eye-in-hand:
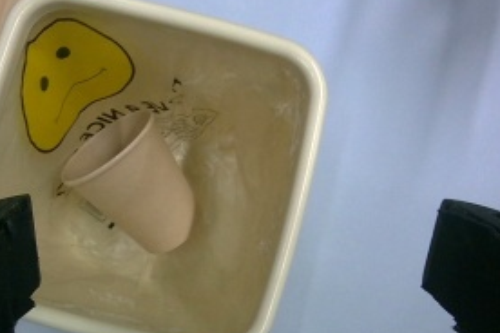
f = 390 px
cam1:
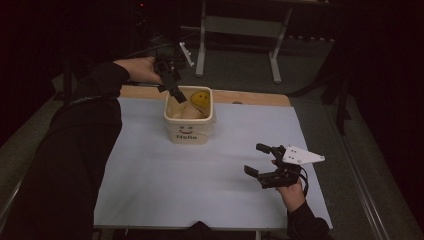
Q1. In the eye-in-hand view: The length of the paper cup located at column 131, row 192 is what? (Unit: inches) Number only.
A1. 3.7

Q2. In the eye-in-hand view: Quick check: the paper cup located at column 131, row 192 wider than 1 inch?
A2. yes

